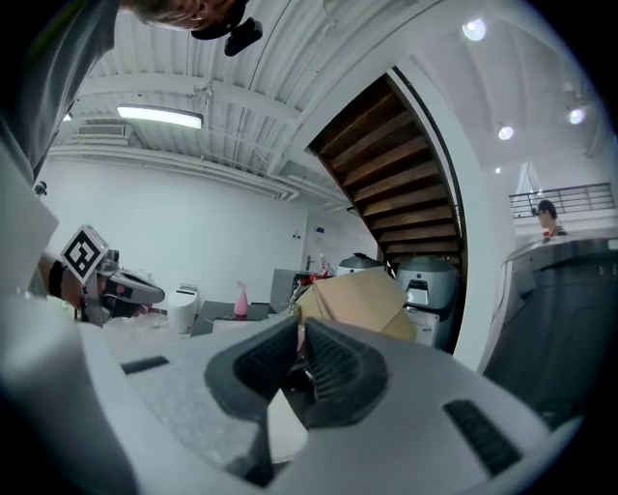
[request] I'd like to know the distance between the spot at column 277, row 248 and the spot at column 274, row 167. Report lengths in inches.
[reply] Estimated: 59.1 inches.
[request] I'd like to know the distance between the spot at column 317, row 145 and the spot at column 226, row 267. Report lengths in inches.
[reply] Estimated: 95.2 inches.
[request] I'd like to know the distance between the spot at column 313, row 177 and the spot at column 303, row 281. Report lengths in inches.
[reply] Estimated: 82.1 inches.
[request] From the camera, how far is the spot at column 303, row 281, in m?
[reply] Roughly 1.079 meters.
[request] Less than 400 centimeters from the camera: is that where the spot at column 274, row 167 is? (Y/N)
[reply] Y.
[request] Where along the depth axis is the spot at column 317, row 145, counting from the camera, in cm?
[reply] 175.2 centimeters from the camera.
